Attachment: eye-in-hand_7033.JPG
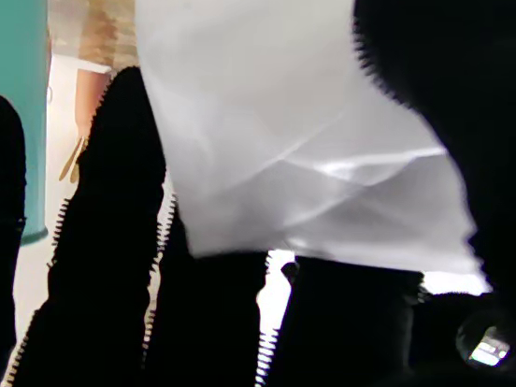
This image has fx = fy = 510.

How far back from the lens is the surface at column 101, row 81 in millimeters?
742
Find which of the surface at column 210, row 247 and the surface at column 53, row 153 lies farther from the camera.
surface at column 53, row 153
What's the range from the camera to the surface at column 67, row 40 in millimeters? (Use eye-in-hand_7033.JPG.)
468
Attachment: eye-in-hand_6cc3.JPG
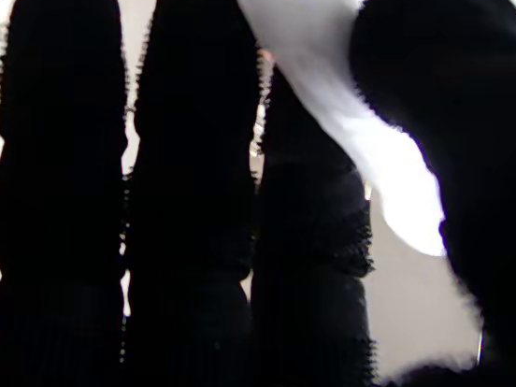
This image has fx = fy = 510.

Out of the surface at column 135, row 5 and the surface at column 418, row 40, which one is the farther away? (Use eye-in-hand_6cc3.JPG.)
surface at column 135, row 5
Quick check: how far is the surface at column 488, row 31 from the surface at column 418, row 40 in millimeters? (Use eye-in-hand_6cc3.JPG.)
8
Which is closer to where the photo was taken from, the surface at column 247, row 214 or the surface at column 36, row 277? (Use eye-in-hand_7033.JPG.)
surface at column 247, row 214
